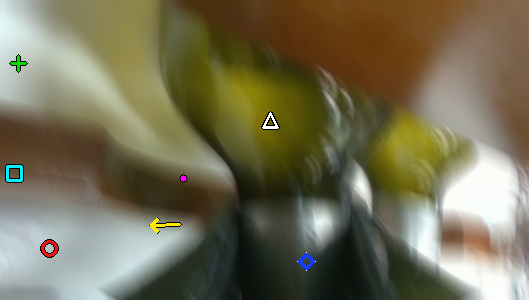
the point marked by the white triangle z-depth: 11.0 cm
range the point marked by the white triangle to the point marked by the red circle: 7.9 cm
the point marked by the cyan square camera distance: 10.3 cm
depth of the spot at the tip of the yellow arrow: 16.3 cm
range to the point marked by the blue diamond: 11.0 cm
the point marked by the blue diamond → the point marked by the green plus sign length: 10.4 cm
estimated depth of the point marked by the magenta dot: 14.8 cm
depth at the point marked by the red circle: 14.3 cm
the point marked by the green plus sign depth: 14.8 cm
